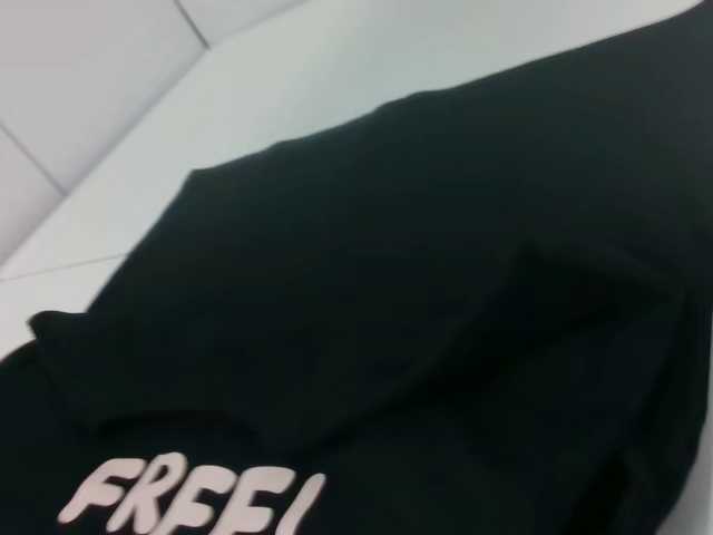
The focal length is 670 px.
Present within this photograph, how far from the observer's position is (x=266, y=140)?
709 mm

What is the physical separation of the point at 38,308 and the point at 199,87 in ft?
1.547

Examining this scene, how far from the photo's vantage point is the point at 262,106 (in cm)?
80.3

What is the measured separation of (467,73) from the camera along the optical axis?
579mm

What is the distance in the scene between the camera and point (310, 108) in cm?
71.4

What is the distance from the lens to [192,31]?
1161mm

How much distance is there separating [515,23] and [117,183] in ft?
1.768

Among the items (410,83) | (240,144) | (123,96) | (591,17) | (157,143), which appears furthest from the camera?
(123,96)

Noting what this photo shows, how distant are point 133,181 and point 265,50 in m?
0.288

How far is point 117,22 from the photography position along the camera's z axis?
1.050m

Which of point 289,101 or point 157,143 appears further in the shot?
point 157,143

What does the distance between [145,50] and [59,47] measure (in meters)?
0.147

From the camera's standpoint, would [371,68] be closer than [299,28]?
Yes

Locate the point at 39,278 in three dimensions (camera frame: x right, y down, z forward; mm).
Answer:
(-363, 9, 764)

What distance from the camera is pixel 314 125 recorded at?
66.8 cm

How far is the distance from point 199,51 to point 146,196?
494mm

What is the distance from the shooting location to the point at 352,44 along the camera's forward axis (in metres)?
0.800

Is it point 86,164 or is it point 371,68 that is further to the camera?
point 86,164

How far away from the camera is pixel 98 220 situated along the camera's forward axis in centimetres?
80.8

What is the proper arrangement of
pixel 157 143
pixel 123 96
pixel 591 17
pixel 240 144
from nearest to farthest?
1. pixel 591 17
2. pixel 240 144
3. pixel 157 143
4. pixel 123 96

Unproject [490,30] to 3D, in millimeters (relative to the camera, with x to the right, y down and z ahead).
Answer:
(116, -218, 620)

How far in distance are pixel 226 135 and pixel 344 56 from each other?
16.5 cm

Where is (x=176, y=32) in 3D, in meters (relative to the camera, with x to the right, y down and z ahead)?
(-0.311, -0.396, 1.138)
